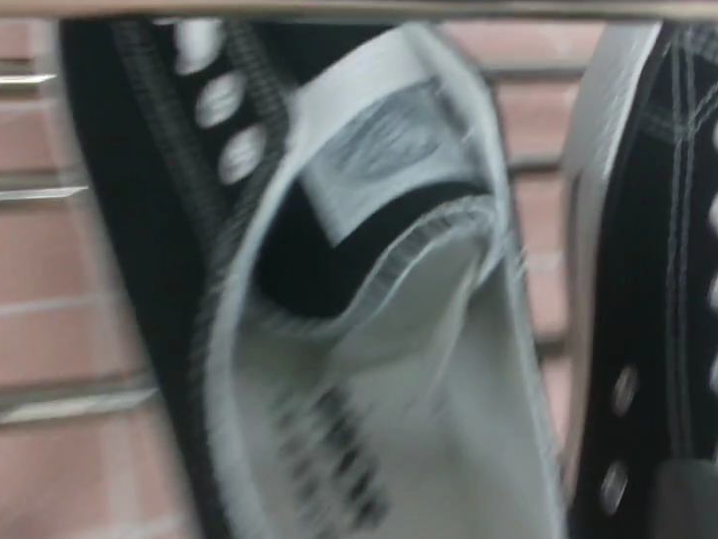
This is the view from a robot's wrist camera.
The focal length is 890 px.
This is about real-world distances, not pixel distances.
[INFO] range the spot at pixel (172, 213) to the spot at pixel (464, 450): 3.2 inches
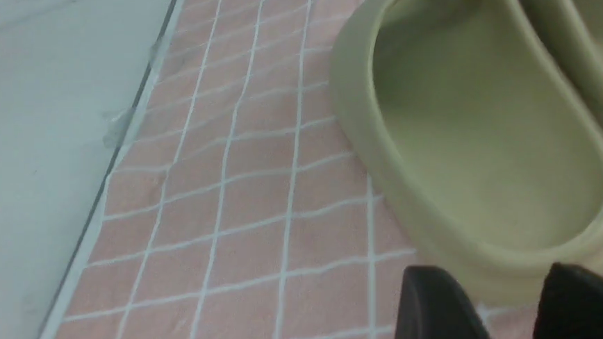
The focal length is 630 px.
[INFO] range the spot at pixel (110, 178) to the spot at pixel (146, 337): 6.7 inches
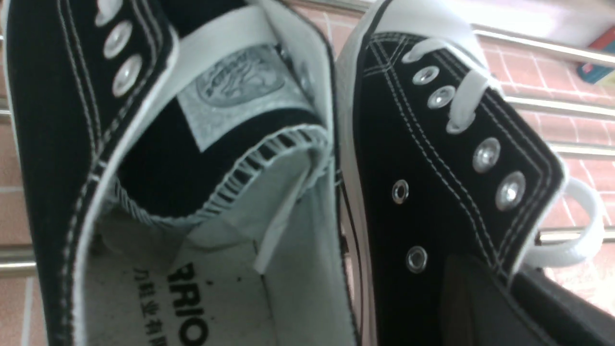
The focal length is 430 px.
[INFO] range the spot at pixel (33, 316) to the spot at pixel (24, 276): 0.8 inches
